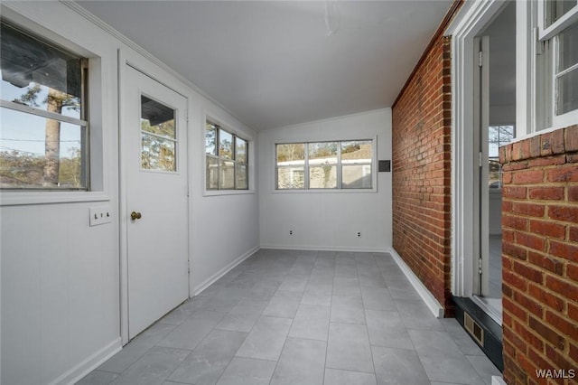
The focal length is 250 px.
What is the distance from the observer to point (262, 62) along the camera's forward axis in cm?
256

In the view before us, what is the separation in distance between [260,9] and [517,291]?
7.79 feet

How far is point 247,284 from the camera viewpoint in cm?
320

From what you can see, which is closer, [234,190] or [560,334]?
[560,334]

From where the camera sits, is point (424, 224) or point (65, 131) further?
point (424, 224)

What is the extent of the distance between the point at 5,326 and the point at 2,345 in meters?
0.09

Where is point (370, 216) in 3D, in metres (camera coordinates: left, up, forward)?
(-1.56, -0.46, 4.79)

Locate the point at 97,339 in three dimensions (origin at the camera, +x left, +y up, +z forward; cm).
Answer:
(136, -104, 178)

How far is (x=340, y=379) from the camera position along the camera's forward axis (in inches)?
62.6

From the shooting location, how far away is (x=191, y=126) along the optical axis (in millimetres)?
2920

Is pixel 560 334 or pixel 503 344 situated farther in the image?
pixel 503 344

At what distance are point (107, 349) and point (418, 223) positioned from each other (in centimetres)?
320

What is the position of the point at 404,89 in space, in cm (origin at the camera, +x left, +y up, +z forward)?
(-166, 149, 363)

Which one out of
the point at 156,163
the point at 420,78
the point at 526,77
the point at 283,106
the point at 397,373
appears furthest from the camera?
the point at 283,106

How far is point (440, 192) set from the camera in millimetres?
2354

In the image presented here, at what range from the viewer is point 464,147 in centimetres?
216

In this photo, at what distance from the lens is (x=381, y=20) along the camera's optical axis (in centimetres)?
206

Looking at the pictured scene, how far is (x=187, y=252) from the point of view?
2.82m

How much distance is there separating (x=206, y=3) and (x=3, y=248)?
1872 millimetres

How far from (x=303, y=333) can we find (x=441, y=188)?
178 centimetres

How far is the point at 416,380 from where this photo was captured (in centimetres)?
157

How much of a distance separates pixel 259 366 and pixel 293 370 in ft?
0.78

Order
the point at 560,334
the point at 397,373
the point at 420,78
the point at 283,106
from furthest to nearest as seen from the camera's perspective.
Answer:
the point at 283,106, the point at 420,78, the point at 397,373, the point at 560,334
